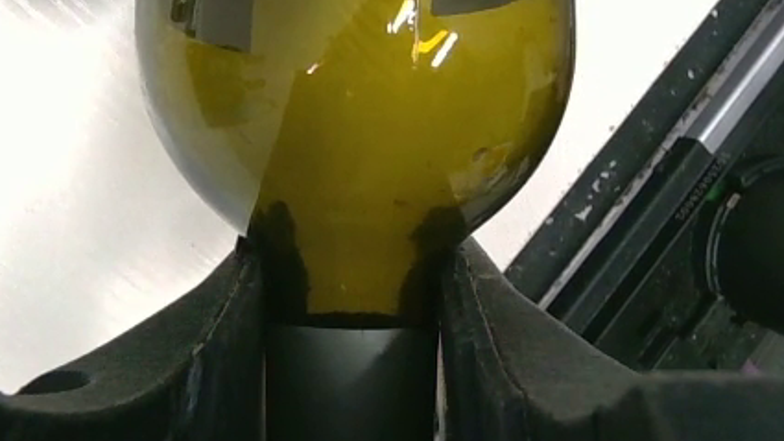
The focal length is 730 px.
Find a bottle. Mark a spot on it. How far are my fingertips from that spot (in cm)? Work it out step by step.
Where the fingertips would meet: pixel (366, 247), depth: about 14.9 cm
Bottle: pixel (353, 0), depth: about 10.1 cm
Forward = object depth - fingertip depth = 10.1 - 14.9 = -4.8 cm
Right of the fingertips: about 0.0 cm
Down from the fingertips: about -4.0 cm
Straight-line distance = sqrt(forward^2 + right^2 + down^2) = sqrt((-4.8)^2 + 0.0^2 + (-4.0)^2) = 6.2 cm
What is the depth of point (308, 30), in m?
0.10
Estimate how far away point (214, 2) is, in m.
0.11
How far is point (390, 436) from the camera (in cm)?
11.2
